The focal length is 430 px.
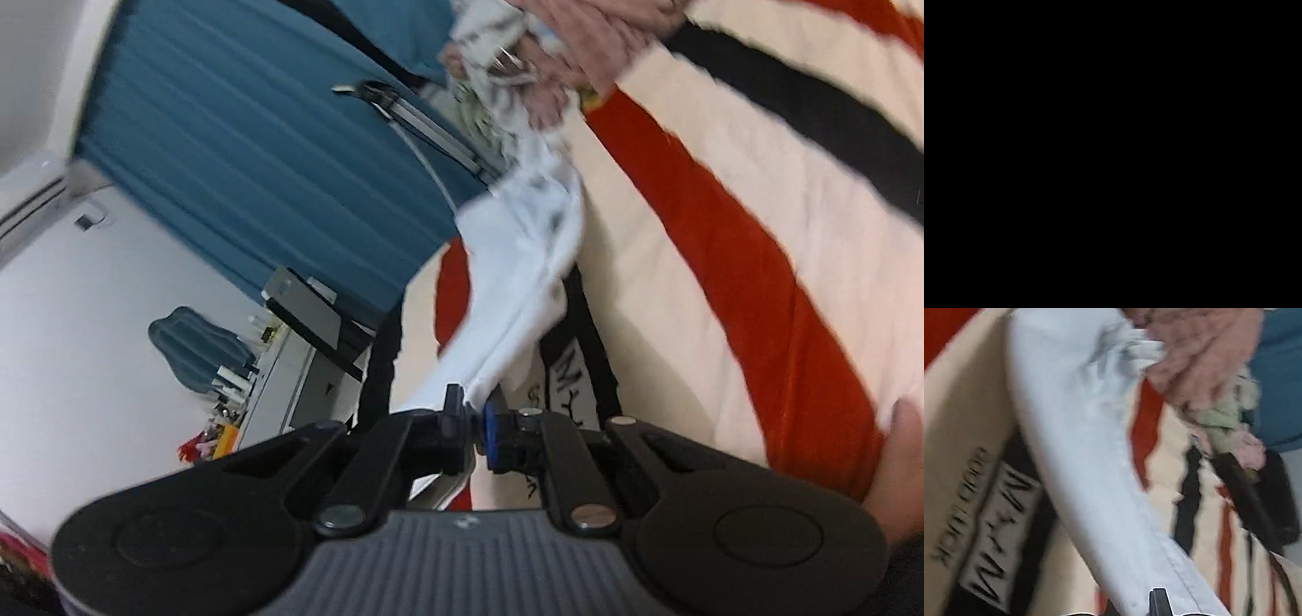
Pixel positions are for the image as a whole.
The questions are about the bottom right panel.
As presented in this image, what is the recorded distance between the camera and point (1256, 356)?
1.86 m

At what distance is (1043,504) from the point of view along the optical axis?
45.2 cm

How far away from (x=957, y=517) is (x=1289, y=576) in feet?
4.31

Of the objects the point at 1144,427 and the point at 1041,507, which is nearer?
the point at 1041,507

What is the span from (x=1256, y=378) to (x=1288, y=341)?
243 mm

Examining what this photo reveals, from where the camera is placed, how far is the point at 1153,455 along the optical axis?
0.78m

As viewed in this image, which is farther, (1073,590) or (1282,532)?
(1282,532)

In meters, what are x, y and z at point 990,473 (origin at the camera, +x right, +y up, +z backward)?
(-0.117, -0.010, -0.399)

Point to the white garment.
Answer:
(1072, 441)

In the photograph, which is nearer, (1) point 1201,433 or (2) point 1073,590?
(2) point 1073,590

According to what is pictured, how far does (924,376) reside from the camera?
1.173 ft

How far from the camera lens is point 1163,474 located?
79.3cm

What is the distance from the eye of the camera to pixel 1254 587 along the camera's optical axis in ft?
3.67

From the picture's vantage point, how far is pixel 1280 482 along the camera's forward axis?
2.01 m

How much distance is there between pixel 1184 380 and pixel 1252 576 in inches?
25.68

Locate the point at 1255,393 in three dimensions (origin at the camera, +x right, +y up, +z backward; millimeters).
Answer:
(639, 316, -1846)

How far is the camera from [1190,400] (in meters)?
1.42

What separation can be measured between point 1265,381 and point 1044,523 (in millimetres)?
1750
